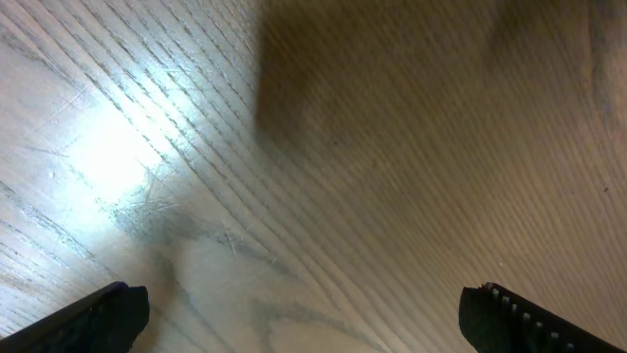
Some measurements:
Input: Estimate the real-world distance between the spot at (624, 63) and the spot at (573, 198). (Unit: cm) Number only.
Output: 7.3
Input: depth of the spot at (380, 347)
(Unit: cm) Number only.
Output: 24.0
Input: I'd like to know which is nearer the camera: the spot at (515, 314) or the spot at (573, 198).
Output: spot at (515, 314)
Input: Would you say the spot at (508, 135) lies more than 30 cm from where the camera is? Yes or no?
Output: No.
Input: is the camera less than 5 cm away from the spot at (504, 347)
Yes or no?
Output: No.
